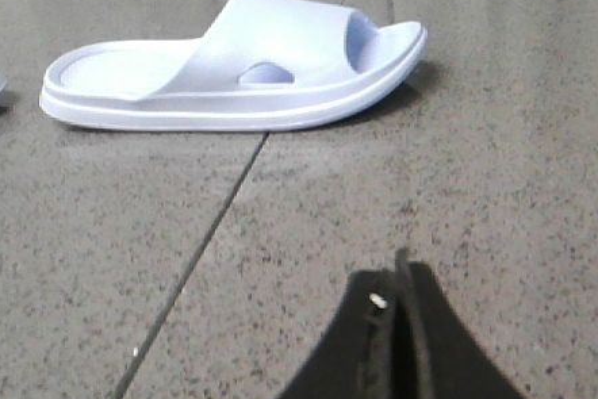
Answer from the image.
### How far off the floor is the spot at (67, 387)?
Roughly 0.000 m.

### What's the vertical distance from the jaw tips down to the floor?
Roughly 0.080 m.

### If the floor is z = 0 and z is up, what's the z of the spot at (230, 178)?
Roughly 0.000 m.

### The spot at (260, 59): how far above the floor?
Roughly 0.039 m.

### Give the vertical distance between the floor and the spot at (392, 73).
Roughly 0.023 m.

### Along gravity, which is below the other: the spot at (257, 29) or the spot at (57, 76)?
The spot at (57, 76).

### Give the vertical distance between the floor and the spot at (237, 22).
Roughly 0.055 m.

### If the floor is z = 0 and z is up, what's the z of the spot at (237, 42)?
Roughly 0.047 m.

